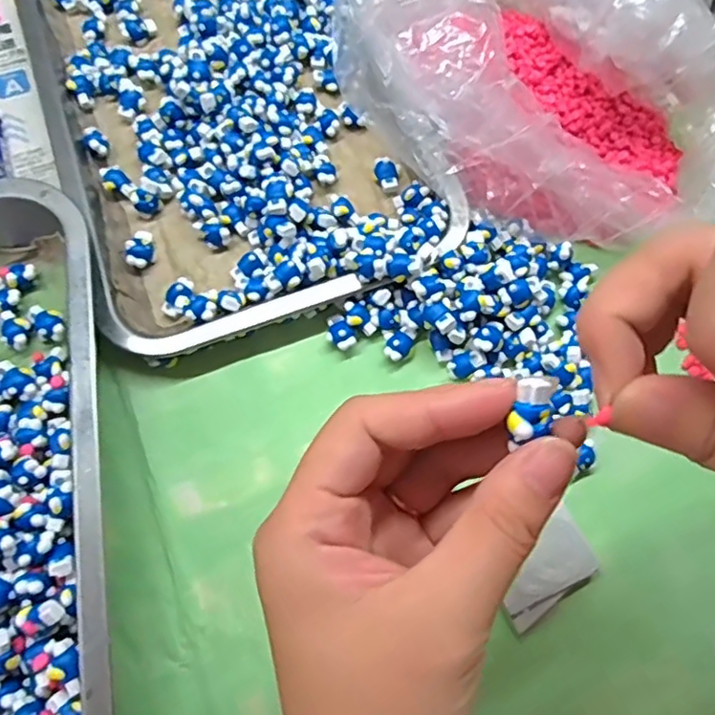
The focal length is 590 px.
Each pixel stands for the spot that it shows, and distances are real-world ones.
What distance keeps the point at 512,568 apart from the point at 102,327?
248 mm

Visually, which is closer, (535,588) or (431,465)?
(431,465)

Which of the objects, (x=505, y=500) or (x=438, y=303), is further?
(x=438, y=303)

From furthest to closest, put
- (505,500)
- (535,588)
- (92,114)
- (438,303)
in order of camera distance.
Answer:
(92,114) → (438,303) → (535,588) → (505,500)

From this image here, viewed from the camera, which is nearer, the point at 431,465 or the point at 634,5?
the point at 431,465

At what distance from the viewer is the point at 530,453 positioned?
0.153 meters

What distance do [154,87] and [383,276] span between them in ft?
0.672

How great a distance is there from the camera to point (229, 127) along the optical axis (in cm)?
34.9

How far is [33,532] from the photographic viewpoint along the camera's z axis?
0.270 meters

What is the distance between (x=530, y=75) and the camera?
1.166ft

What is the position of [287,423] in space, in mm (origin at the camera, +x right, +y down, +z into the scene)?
(-36, 35, 317)

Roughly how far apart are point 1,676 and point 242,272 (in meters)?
0.215

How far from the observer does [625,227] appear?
1.052ft

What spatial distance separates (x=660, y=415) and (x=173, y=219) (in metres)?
0.301

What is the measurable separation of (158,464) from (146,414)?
2.8 cm

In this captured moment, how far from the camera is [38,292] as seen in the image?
13.50 inches

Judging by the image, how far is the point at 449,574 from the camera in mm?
144

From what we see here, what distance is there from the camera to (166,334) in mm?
328

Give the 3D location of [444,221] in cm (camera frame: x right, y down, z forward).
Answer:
(4.9, -7.6, 32.6)

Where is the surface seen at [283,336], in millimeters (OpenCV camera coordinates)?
(-40, -11, 331)

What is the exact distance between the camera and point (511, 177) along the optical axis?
0.318m

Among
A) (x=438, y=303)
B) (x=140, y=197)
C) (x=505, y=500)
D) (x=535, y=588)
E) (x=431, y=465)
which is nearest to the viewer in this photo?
(x=505, y=500)

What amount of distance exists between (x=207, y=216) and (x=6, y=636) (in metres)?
0.221
